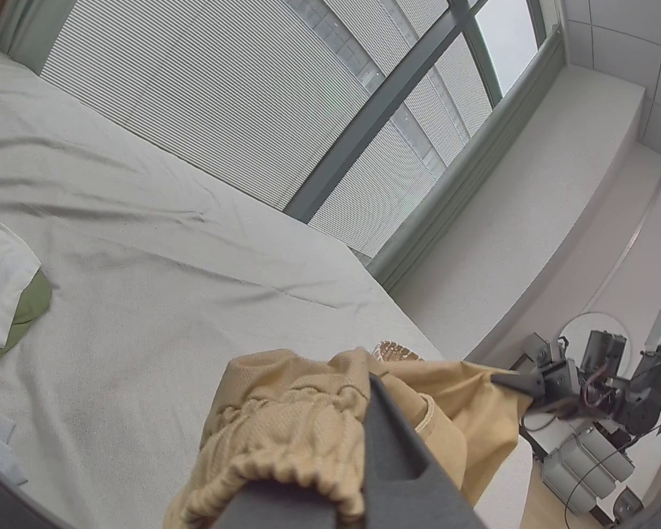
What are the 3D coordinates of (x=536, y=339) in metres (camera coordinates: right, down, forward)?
(1.568, 0.621, 1.805)

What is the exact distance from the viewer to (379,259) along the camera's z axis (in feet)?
6.248

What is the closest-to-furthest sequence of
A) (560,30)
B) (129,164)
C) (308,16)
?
(129,164)
(308,16)
(560,30)

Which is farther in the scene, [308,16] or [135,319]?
[308,16]

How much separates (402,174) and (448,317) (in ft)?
3.538

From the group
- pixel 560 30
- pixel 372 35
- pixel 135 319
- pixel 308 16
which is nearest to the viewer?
pixel 135 319

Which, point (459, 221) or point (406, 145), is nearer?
point (406, 145)

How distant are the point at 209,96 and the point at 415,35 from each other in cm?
118.2

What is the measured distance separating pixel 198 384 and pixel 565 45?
10.278ft

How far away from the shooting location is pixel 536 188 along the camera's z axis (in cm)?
169.9

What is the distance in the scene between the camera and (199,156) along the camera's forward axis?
1.103 metres

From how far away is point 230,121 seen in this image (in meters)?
1.081

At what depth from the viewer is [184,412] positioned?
0.956 ft

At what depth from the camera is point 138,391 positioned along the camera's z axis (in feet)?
0.882

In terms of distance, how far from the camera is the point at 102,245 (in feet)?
1.228

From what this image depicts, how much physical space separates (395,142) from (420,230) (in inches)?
26.11

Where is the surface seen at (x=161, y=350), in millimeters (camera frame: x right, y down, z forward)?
(-224, 119, 334)

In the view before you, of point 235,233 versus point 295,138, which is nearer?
point 235,233

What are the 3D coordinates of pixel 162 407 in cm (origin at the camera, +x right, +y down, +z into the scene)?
(-19.1, 16.9, 27.7)

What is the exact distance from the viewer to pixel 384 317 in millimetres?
1055

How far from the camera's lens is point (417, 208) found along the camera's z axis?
1.814 meters

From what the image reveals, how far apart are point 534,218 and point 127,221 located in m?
2.240

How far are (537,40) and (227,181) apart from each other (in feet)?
8.797
